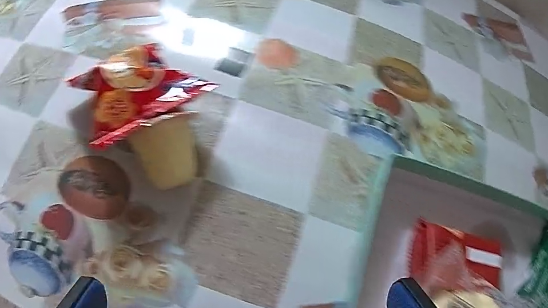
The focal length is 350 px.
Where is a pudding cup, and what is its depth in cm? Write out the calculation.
Location: (155, 133)
Edges: (155, 123), (180, 185)
Span in the image = sqrt((180 - 155)^2 + (185 - 123)^2) = 67 px
Actual span: about 3.8 cm
Depth = focal length * actual span / span in the image = 350 * 3.8 / 67 = 19.9 cm
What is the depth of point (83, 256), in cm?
19.4
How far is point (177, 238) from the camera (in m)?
0.203
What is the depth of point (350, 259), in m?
0.204
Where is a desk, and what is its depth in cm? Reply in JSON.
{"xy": [246, 242], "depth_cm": 20.5}
